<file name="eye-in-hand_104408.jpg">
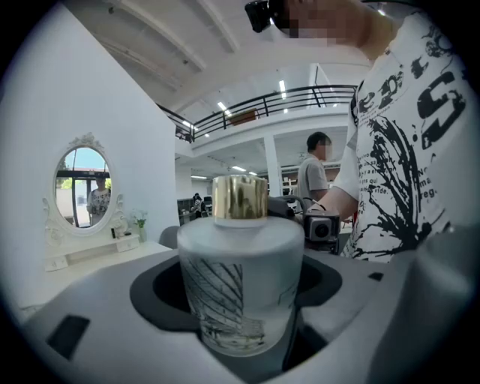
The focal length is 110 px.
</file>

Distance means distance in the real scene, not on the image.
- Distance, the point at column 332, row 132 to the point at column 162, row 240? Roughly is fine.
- Looks like 13 feet.
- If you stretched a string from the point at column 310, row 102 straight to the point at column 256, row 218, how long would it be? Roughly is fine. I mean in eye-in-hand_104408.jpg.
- About 13 feet, straight-line.
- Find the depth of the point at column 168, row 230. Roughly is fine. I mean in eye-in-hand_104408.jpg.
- I'd say 3 feet.
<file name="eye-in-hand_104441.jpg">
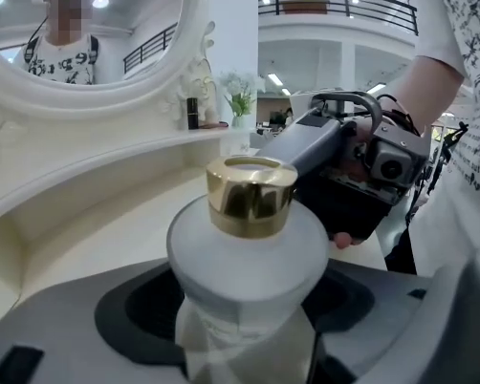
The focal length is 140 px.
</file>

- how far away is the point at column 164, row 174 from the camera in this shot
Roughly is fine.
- That's 1 foot.
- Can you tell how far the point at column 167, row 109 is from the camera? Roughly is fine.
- Approximately 1 foot.
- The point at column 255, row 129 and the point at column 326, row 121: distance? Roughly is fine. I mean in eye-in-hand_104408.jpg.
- That's roughly 6 feet.
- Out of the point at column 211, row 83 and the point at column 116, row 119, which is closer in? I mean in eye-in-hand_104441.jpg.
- The point at column 116, row 119, by the look of it.
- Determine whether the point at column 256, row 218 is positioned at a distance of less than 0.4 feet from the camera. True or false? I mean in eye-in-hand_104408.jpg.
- True
